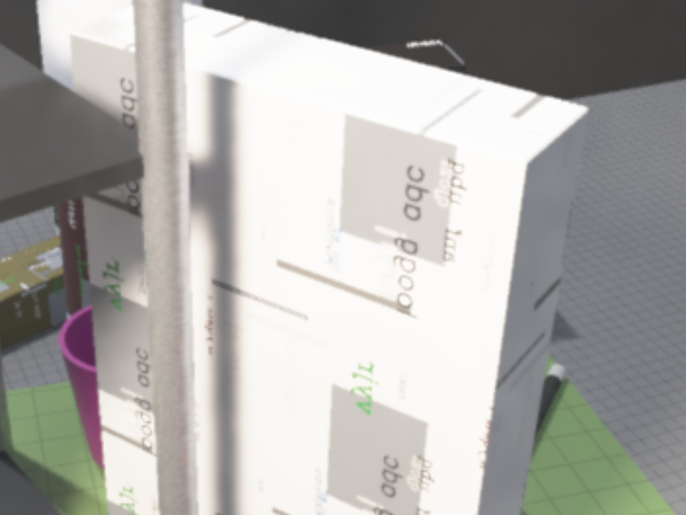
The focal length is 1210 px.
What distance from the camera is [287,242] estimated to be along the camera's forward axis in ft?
1.516

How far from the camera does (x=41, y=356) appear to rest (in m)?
0.763

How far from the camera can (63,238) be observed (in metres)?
0.702

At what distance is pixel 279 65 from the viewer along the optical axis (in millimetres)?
454

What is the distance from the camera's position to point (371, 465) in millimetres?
489

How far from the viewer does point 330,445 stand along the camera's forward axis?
0.497 m
